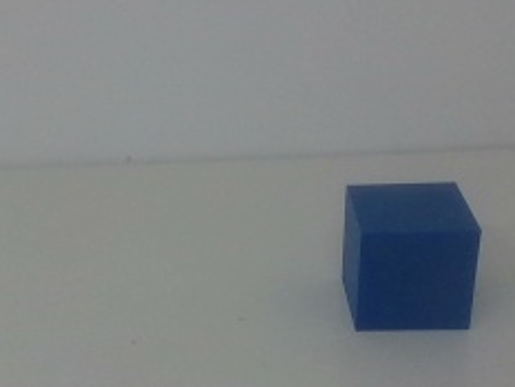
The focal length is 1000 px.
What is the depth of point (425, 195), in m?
0.468
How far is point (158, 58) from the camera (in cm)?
61.5
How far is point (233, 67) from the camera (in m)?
0.616
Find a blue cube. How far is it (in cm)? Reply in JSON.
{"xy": [414, 231], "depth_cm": 43.6}
